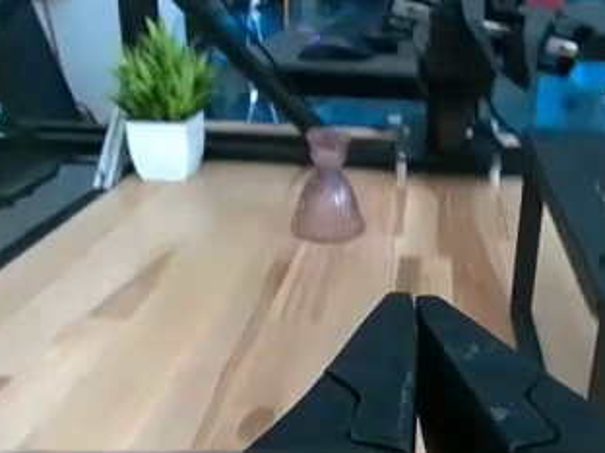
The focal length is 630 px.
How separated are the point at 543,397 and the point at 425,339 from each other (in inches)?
0.87

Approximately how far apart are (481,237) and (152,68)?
0.383 metres

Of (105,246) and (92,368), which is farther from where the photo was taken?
(105,246)

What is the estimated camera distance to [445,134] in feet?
2.309

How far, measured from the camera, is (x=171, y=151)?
699mm

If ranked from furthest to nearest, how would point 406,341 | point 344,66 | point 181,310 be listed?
1. point 344,66
2. point 181,310
3. point 406,341

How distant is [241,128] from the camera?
84.0 cm

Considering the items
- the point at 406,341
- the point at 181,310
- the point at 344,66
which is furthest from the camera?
the point at 344,66

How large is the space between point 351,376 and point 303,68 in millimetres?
921

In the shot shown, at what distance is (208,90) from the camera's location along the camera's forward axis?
0.713m

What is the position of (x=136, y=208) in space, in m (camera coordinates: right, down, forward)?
(-0.163, -0.019, 0.644)

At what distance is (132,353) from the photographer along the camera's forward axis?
16.30 inches

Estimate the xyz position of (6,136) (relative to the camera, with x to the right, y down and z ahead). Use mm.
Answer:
(-375, -116, 838)

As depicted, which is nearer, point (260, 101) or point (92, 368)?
point (92, 368)

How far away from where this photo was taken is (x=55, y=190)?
0.677 metres

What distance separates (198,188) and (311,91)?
1.139ft

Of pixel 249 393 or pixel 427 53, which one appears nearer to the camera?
pixel 249 393

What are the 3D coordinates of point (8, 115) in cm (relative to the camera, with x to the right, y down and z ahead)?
(-38.3, -14.7, 86.1)

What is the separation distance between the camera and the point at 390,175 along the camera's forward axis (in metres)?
0.721

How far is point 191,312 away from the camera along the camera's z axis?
45.9 cm

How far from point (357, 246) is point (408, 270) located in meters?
0.058

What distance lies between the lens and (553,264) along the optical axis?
509 millimetres

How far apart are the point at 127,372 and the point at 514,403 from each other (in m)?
0.363
